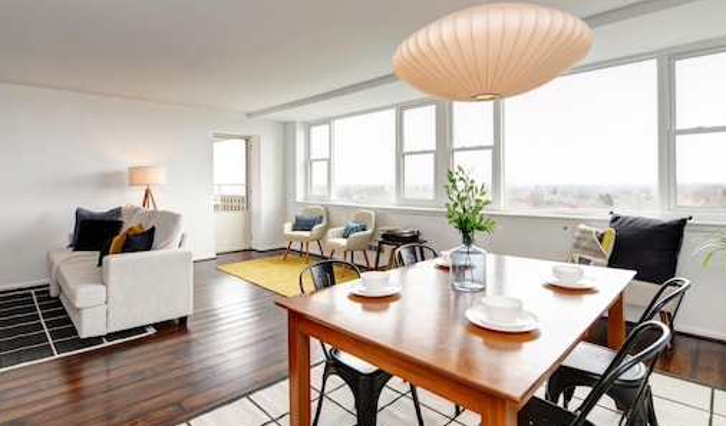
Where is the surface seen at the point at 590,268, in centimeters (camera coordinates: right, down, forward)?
(125, 31, 218)

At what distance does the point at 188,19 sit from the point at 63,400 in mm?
2690

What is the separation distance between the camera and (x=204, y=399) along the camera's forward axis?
2.21 metres

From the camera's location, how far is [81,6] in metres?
2.72

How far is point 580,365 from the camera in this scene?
5.55ft

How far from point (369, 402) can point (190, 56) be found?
3619 mm

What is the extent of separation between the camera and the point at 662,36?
3.19 m

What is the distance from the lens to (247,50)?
3.69m

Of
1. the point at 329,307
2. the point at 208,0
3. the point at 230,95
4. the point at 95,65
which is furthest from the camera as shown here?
the point at 230,95

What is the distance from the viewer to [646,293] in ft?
9.72

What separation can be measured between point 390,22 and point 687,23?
2.16m

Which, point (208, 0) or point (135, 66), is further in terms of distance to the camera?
point (135, 66)

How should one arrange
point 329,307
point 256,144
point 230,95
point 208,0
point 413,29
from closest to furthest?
point 329,307 < point 208,0 < point 413,29 < point 230,95 < point 256,144

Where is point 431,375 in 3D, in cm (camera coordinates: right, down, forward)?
(20, 47, 114)

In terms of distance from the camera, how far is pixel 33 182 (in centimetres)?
475

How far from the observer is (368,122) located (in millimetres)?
6184

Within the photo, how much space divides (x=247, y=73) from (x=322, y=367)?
10.9 ft

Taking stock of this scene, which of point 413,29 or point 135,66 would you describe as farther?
point 135,66

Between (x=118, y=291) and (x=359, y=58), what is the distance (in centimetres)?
299

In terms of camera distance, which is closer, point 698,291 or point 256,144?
point 698,291

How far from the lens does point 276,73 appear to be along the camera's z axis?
442 centimetres

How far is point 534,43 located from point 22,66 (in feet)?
16.0

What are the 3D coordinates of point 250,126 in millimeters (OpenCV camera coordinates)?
(-1965, -1497, 6831)
